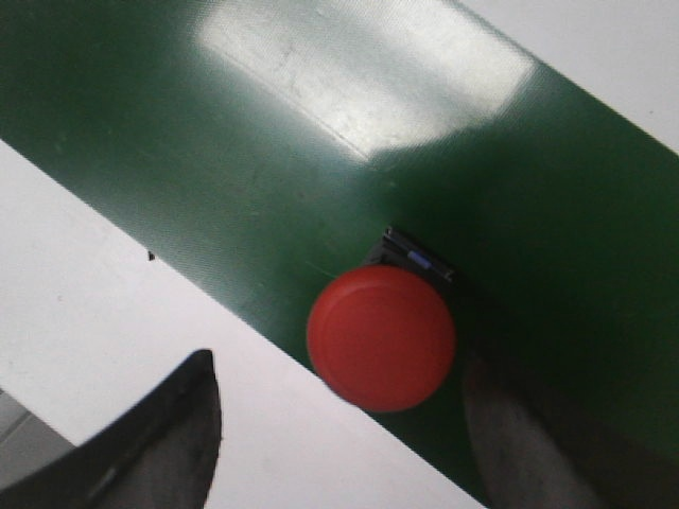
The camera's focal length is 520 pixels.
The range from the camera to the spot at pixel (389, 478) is 12 inches.
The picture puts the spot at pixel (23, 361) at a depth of 12 inches.
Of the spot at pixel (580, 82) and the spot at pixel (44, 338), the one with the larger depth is the spot at pixel (44, 338).
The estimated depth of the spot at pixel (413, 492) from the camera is 11 inches.
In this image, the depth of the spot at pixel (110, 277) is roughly 12 inches.
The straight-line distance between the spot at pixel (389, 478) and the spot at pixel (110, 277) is 8 inches.
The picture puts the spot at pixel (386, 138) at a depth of 8 inches.
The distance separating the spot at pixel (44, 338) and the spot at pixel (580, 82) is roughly 13 inches.
